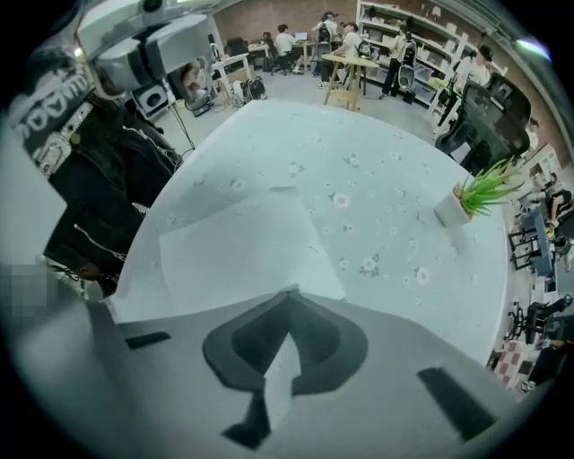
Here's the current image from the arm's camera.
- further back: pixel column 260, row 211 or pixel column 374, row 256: Pixel column 260, row 211.
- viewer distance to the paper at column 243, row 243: 16 cm.
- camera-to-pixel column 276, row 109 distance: 26 cm.
